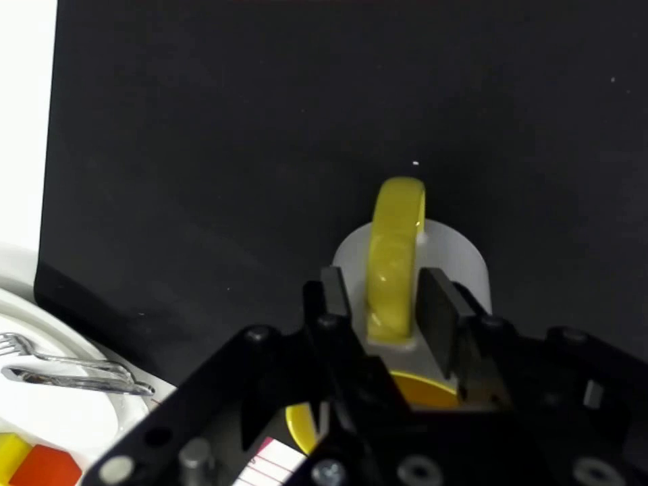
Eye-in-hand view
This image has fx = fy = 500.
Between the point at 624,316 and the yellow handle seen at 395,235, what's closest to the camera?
I'd say the yellow handle seen at 395,235.
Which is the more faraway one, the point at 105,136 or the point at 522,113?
The farther one is the point at 105,136.
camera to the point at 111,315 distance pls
0.354 meters from the camera.
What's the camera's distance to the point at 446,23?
Estimated at 0.192 meters.
